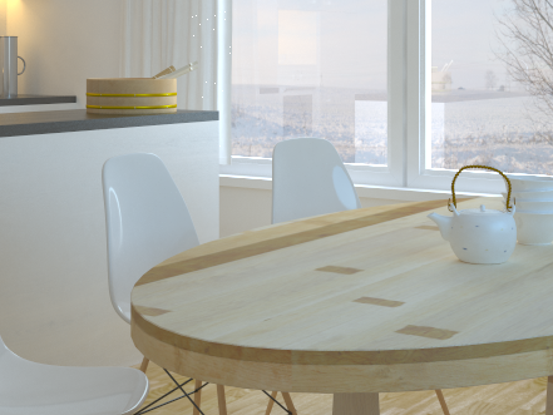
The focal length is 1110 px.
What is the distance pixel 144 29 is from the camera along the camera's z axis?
6.04 meters

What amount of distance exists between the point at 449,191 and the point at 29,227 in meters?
2.23

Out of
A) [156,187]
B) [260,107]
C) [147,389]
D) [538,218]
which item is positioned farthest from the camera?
[260,107]

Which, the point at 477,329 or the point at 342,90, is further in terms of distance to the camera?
the point at 342,90

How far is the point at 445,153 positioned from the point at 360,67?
0.62 m

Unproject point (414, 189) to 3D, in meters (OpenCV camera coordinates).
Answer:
(0.66, -0.09, 5.34)

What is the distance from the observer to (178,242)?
3275mm

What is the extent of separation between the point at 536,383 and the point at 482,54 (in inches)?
66.7

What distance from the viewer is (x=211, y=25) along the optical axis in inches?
231

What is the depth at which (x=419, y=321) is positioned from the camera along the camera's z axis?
1931 millimetres

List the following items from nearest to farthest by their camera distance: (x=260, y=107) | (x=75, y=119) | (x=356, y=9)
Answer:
(x=75, y=119), (x=356, y=9), (x=260, y=107)

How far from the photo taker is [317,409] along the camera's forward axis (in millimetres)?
3833

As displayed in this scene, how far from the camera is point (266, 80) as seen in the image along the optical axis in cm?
586

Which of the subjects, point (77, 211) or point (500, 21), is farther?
point (500, 21)

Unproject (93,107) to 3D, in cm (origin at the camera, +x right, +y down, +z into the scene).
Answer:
(-74, -41, 449)

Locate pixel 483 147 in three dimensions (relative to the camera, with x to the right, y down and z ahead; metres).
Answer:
(0.97, -0.28, 5.24)

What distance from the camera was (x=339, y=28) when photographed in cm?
559

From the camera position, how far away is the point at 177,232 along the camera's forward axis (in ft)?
10.8

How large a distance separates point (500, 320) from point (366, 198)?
3570 mm

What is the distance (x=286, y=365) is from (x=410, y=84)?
12.3ft

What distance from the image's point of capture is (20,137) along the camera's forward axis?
3.74 meters

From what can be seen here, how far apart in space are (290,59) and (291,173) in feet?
6.93
